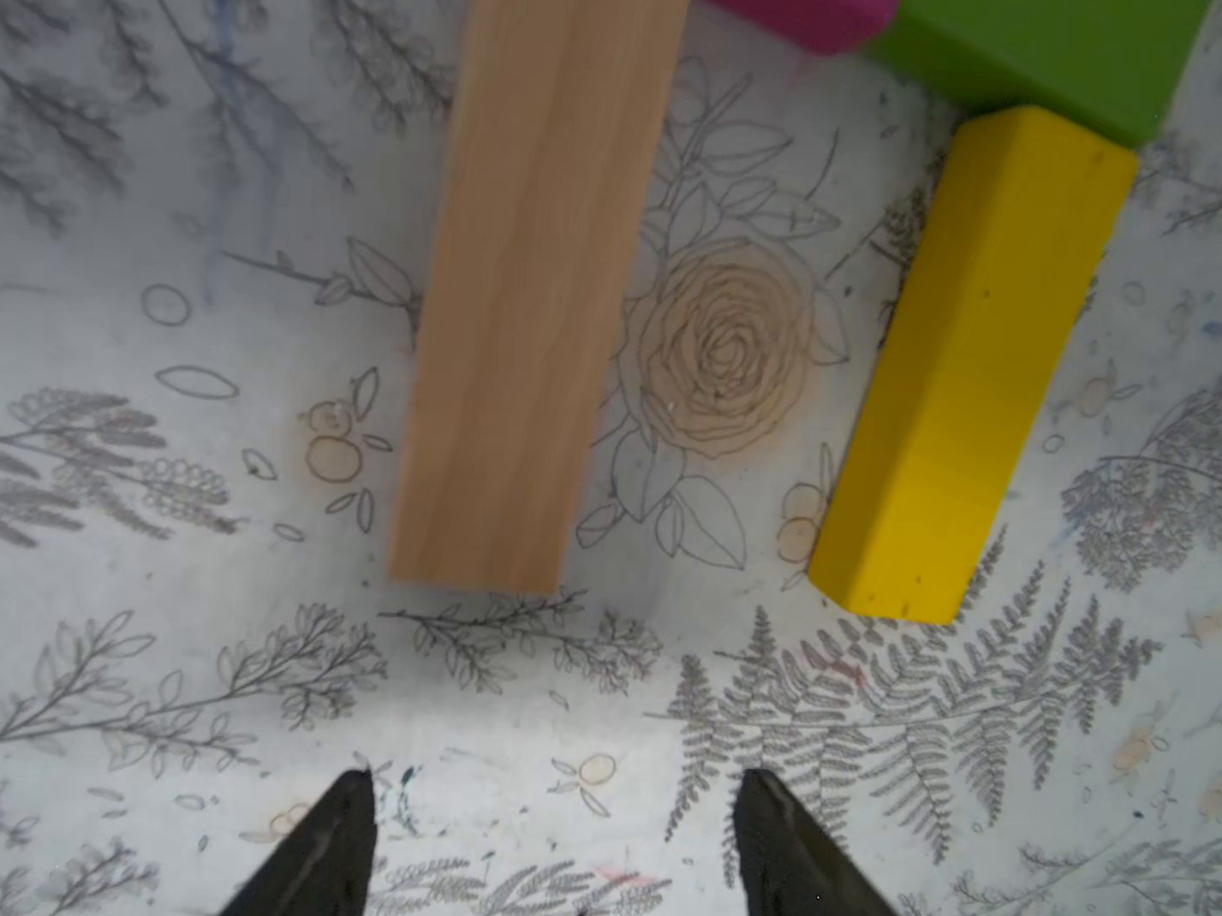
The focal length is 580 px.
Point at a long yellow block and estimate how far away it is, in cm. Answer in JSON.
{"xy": [1035, 183], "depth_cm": 10.3}
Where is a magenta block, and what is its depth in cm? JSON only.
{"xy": [824, 5], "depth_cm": 8.8}
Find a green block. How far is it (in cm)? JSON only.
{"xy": [1069, 37], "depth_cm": 9.7}
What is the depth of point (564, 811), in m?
0.134
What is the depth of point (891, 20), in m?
0.091
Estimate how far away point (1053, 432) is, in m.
0.138
